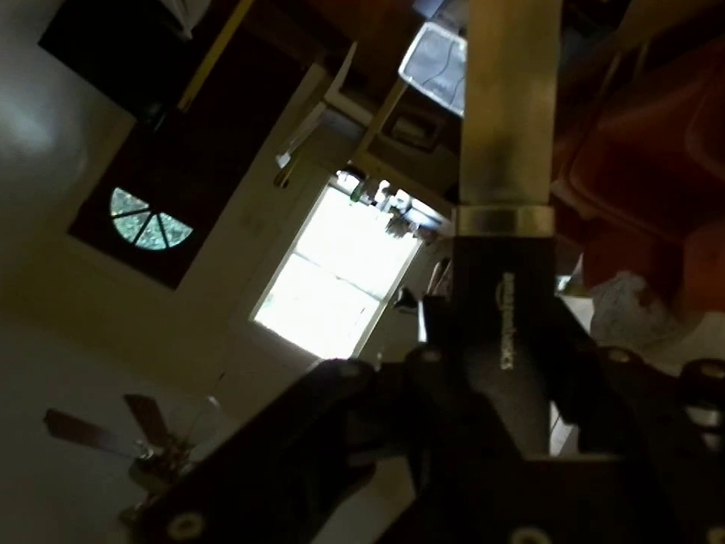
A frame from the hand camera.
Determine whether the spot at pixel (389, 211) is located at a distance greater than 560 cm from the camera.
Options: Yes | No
No

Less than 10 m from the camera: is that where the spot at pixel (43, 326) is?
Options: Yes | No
Yes

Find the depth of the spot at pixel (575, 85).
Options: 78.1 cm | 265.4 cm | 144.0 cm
265.4 cm

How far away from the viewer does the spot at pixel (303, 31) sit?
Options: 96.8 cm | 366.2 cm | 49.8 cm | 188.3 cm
366.2 cm

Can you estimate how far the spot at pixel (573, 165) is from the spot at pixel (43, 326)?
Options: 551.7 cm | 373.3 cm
373.3 cm

